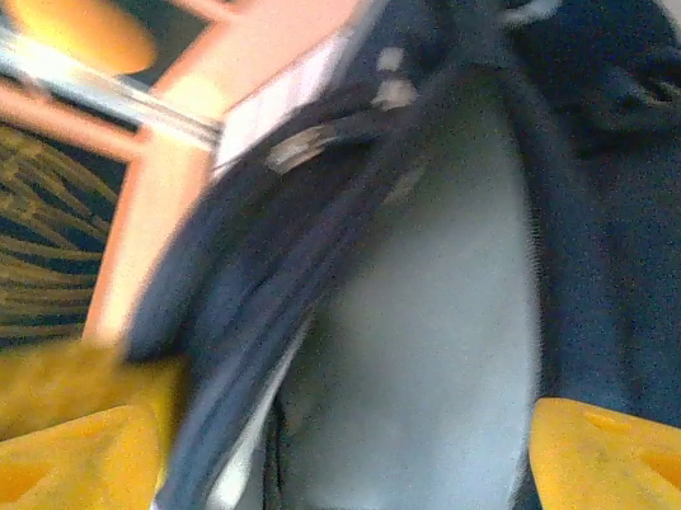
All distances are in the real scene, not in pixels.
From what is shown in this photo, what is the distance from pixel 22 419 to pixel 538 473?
13.4 cm

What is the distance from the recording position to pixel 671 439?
0.073 metres

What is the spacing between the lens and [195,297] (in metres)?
0.156

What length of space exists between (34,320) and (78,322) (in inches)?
2.10

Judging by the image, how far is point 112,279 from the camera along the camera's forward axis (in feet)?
2.381

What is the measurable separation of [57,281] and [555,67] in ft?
2.196

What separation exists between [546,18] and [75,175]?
2.181ft

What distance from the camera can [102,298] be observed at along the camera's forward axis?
71.5 cm

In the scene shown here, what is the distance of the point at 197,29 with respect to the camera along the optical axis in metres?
0.609

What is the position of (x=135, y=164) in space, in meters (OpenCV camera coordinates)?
(-0.318, -0.141, 0.766)

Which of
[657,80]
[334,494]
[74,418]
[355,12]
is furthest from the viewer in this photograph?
[355,12]

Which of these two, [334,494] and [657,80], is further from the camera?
[334,494]

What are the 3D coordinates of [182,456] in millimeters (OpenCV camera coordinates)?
(-49, 63, 156)

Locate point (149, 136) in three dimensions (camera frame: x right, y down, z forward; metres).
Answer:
(-0.304, -0.189, 0.785)

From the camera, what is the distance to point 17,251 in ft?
2.154

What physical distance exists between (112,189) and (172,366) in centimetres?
65.8

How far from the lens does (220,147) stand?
776 mm

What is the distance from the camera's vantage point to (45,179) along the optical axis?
686mm

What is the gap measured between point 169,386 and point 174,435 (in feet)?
0.051

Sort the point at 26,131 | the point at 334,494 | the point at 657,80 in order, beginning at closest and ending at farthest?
the point at 657,80, the point at 334,494, the point at 26,131

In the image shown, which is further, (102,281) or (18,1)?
(102,281)

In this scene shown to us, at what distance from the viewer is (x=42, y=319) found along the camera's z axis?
2.184ft

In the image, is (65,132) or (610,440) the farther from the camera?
(65,132)
